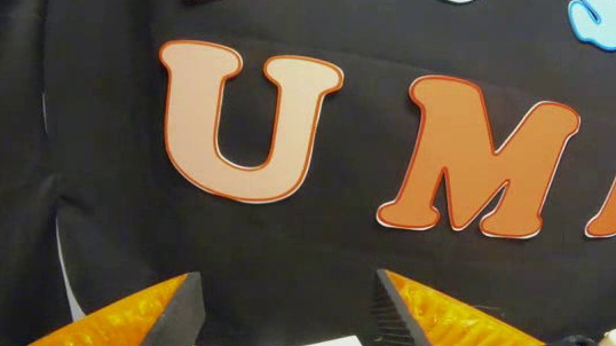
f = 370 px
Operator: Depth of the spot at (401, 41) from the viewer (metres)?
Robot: roughly 0.512 m
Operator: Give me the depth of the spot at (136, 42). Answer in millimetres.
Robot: roughly 528 mm
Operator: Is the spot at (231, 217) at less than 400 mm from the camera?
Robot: no
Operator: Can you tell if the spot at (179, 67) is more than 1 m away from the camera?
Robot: no
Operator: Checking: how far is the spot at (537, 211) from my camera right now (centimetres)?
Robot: roughly 59.9 cm
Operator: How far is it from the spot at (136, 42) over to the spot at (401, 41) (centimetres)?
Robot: roughly 43.3 cm
